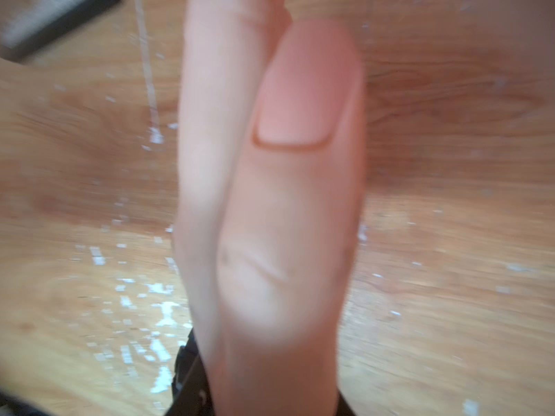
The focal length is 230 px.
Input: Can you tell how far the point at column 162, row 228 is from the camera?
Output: 0.208 m or so.
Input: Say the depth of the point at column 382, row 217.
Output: Close to 0.165 m.
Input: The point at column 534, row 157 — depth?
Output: Close to 0.143 m.
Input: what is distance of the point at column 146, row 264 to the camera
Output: About 0.219 m from the camera.
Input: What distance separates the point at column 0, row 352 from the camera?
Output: That's 0.308 m.
